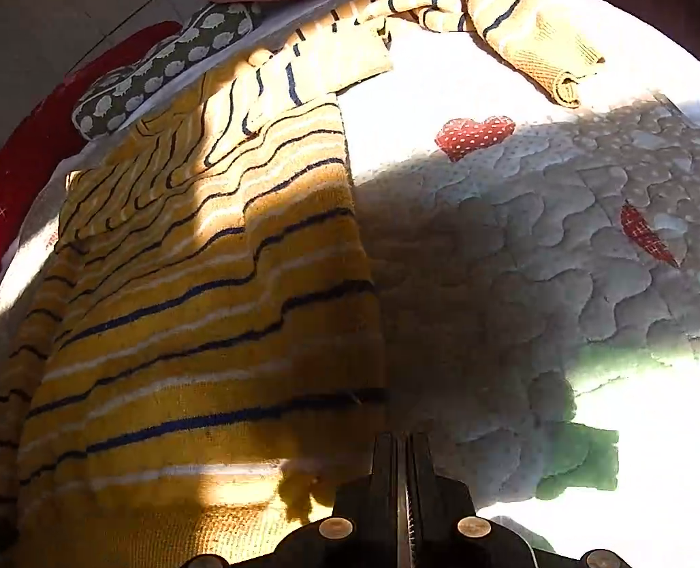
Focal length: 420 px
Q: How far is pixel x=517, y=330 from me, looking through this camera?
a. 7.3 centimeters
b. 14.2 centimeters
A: b.
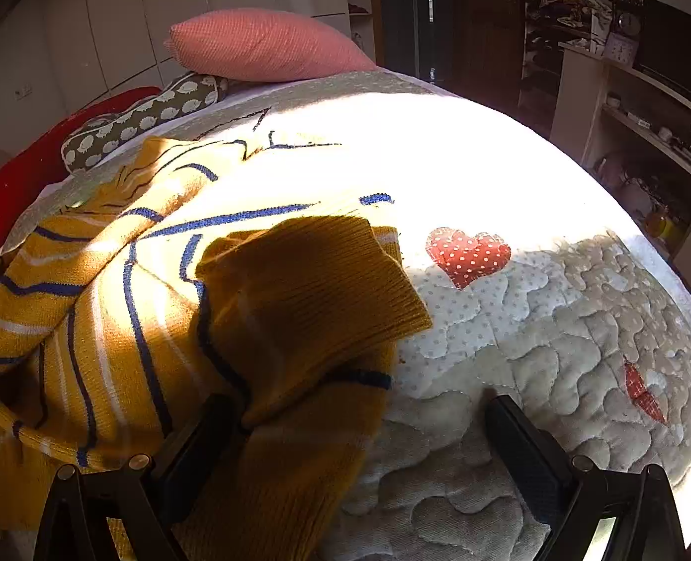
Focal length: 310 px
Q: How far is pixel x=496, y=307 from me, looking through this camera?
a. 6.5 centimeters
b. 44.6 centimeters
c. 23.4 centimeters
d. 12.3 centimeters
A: d.
